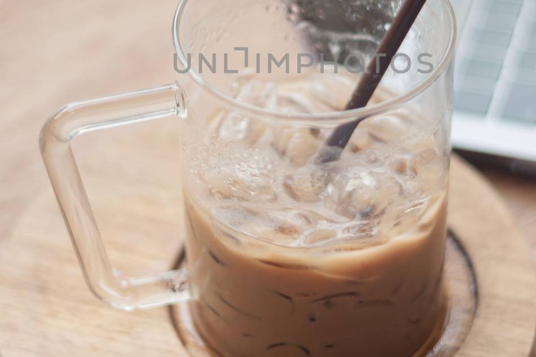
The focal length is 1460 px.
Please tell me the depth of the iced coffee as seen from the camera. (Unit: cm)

40.4 cm

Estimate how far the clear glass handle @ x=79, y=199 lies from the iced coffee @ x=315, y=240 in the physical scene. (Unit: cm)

7.2 cm

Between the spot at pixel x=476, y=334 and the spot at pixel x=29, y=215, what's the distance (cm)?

15.4 cm

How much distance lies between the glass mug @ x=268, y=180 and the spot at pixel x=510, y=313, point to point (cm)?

9.3 cm

